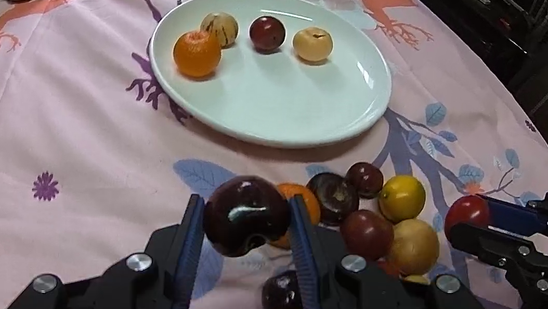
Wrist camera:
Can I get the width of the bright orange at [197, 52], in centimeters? 4.6 centimeters
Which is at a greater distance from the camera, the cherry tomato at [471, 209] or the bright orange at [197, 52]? The bright orange
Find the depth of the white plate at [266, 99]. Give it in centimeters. 31.1 centimeters
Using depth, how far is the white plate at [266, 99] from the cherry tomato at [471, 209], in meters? 0.211 meters
